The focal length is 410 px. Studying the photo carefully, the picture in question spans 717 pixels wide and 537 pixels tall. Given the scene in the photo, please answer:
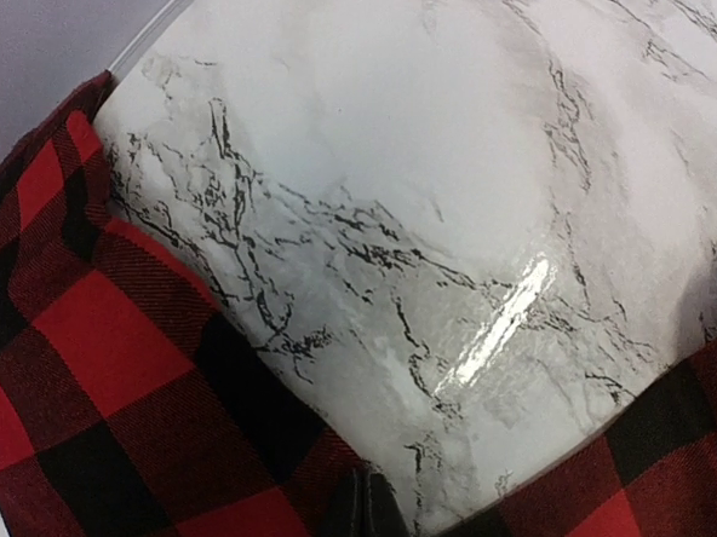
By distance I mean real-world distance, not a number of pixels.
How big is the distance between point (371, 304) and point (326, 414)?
0.031 m

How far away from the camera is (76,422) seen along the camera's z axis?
10.0 cm

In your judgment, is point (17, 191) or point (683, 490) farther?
point (17, 191)

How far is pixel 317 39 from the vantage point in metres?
0.112

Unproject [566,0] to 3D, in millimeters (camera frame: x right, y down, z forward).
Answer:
(72, -94, 109)

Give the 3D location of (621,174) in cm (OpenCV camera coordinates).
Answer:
(7.8, -2.8, 10.2)

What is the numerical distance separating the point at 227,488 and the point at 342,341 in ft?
0.170

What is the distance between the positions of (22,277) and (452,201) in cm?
13.9

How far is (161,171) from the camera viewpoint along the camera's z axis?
0.363 ft

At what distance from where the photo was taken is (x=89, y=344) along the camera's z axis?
103mm

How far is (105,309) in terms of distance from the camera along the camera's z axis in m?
0.104

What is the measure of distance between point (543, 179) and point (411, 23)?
0.062 meters

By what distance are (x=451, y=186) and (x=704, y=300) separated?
0.089m

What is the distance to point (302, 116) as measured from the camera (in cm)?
10.9

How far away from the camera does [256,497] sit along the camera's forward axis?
9.5 centimetres

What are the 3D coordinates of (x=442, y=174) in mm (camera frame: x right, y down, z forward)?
(22, -25, 105)

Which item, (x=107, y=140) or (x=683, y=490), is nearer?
(x=683, y=490)

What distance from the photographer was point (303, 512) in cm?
9.3

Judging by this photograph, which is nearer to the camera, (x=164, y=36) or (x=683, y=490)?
(x=683, y=490)

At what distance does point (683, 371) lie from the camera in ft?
0.296
